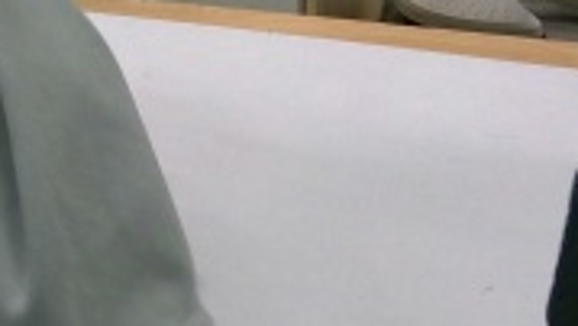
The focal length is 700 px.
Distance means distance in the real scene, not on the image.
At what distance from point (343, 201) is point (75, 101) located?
19.5 cm

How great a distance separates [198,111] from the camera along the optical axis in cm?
41.6

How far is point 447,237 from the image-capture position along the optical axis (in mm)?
314

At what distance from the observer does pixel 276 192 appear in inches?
13.46

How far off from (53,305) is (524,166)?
271mm

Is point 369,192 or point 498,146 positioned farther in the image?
point 498,146

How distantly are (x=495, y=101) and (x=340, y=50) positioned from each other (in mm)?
114

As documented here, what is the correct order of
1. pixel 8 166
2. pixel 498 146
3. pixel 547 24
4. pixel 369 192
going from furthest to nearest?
pixel 547 24
pixel 498 146
pixel 369 192
pixel 8 166

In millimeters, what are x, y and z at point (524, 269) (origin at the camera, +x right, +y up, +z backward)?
(89, -41, -295)

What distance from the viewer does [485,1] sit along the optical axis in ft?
6.484

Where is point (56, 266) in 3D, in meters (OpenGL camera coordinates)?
(-0.051, -0.023, -0.148)

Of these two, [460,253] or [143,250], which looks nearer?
[143,250]

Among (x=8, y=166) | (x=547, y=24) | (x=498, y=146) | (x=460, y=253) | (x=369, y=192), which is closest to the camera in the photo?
(x=8, y=166)

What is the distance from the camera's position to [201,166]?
36.3cm

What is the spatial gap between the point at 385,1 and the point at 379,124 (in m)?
1.753

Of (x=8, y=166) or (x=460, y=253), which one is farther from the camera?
(x=460, y=253)

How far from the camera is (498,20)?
195.9cm

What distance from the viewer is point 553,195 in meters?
0.341

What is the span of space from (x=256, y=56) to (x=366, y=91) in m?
0.089

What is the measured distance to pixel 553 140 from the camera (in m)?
0.383

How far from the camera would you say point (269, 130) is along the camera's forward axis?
0.395m

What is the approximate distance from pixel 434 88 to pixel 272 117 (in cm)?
9.9

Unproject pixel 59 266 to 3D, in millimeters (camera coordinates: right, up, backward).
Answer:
(-50, -23, -148)
